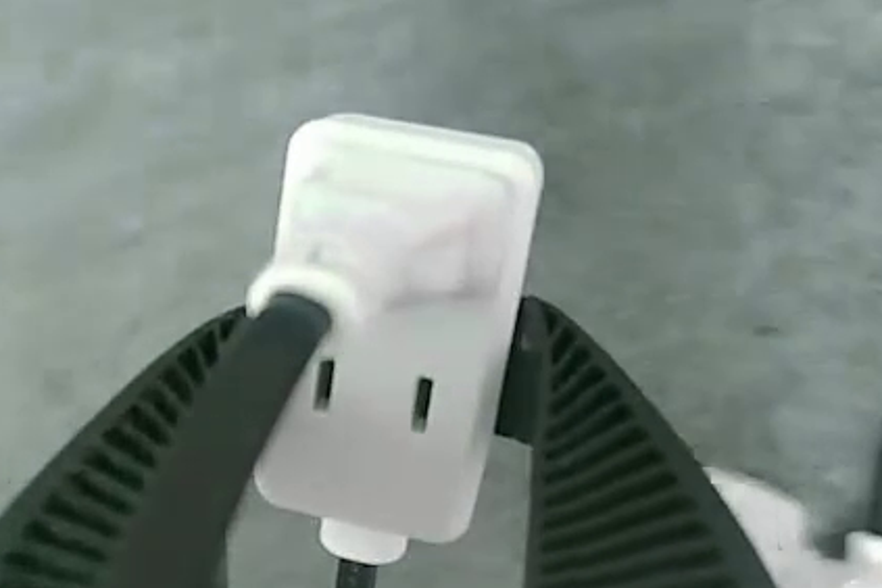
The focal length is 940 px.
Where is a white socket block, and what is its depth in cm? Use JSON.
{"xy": [407, 230], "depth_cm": 11.8}
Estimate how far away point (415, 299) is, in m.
0.119
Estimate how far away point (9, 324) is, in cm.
19.6
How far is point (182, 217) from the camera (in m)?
0.200
